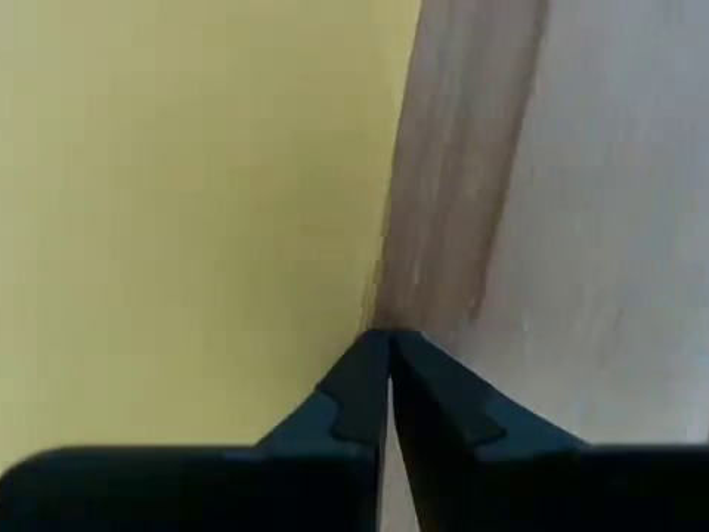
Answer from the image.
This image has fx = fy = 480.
[request] Work out how far point [241, 342] is from the camera's viewpoint. (in m) Use a full sentence.
[reply] Looking through the camera, point [241, 342] is about 0.098 m away.
[request] Work out how far point [341, 114] is from the camera's viewpoint. (in m) Use a full sentence.
[reply] Looking through the camera, point [341, 114] is about 0.091 m away.
[request] Work out how far point [126, 411] is from the camera's viewpoint. (in m) Use a full sentence.
[reply] Looking through the camera, point [126, 411] is about 0.099 m away.
[request] Work out how far point [33, 370] is from the camera's viewpoint. (in m) Use a full sentence.
[reply] Looking through the camera, point [33, 370] is about 0.095 m away.
